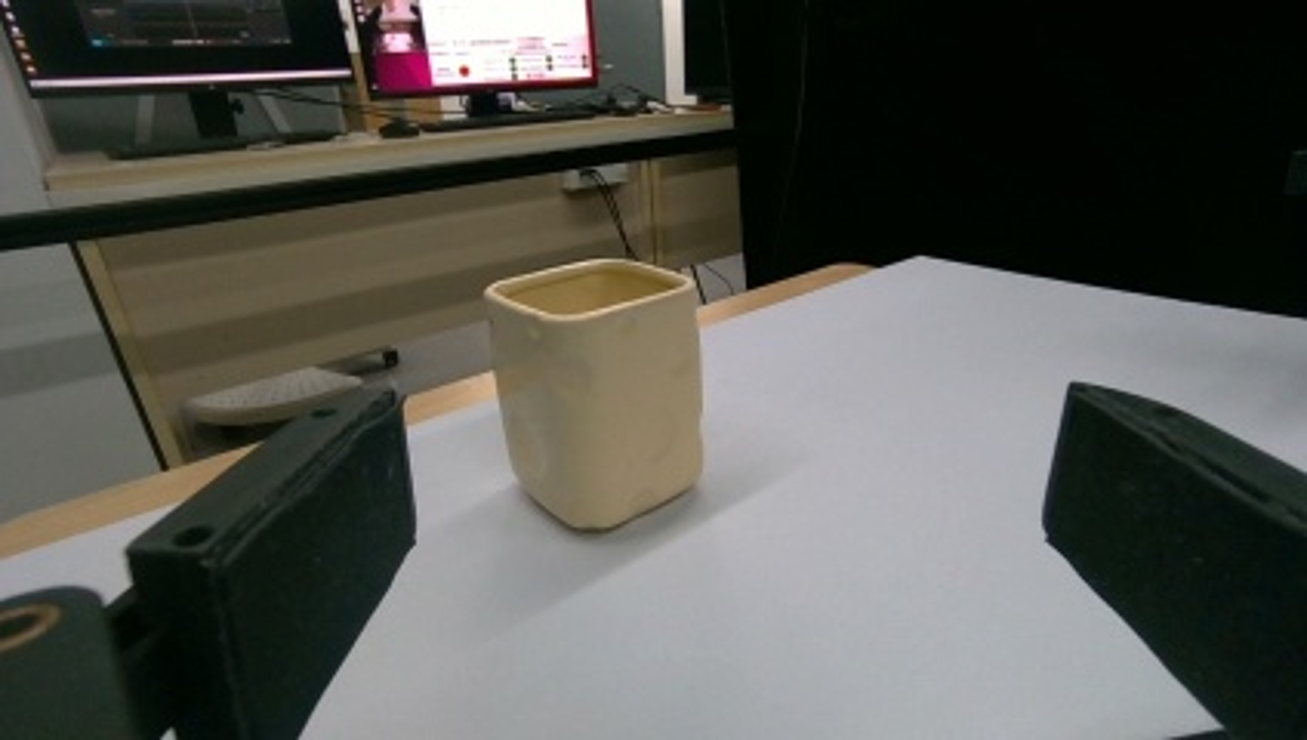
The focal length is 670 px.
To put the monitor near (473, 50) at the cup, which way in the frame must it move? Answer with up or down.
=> Down
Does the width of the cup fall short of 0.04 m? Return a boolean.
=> False
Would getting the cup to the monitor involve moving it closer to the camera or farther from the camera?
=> Farther
